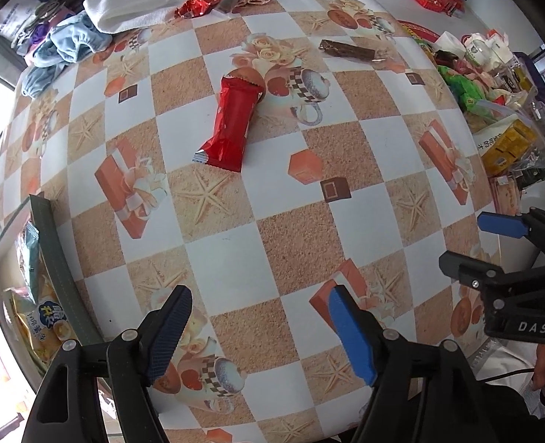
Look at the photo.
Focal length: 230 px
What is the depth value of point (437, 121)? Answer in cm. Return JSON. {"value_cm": 20.2}
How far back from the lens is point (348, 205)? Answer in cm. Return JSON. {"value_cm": 19.1}
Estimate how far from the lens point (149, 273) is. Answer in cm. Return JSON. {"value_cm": 17.5}
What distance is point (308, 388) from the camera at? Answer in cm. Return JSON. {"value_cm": 17.5}
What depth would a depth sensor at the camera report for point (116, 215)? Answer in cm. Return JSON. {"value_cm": 17.7}
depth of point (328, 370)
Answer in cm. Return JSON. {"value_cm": 17.8}
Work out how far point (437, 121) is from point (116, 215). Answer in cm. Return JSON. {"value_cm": 36.6}
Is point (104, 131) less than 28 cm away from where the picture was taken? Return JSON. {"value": true}
